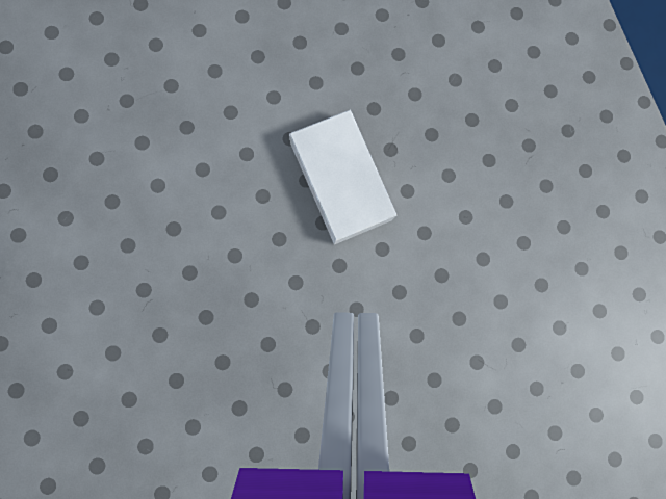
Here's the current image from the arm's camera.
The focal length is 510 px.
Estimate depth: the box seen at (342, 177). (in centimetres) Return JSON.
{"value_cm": 34.1}
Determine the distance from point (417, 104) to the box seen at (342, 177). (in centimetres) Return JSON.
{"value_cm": 8.7}
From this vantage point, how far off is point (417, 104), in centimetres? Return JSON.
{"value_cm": 37.3}
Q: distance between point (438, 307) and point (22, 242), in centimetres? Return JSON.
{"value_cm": 28.9}
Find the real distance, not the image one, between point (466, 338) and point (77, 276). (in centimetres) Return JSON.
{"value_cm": 27.2}
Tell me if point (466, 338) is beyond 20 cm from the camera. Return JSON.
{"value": true}
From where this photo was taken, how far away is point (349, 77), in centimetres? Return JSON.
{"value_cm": 37.3}
